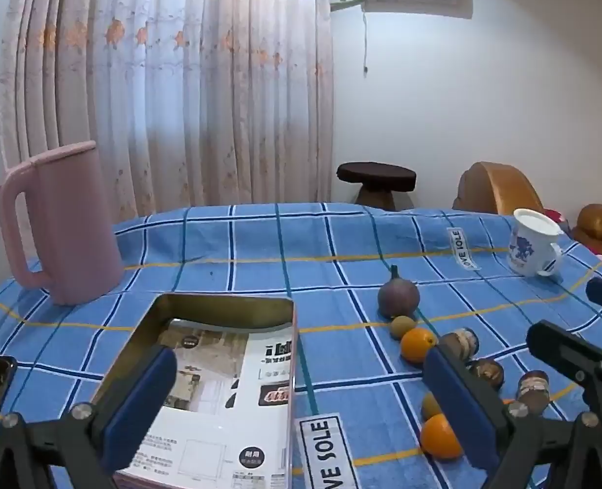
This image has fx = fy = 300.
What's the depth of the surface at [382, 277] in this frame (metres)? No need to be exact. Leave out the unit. 0.41
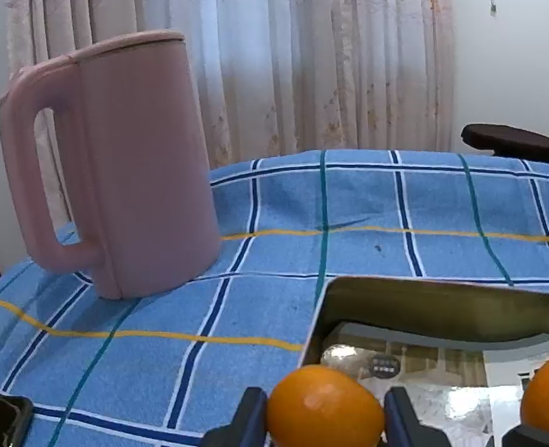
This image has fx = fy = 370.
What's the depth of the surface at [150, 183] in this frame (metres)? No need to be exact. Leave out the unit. 0.28
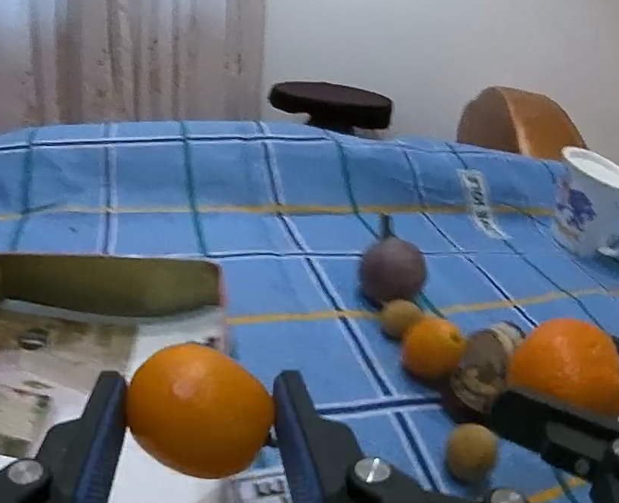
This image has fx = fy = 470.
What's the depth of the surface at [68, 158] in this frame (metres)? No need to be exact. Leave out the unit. 0.38
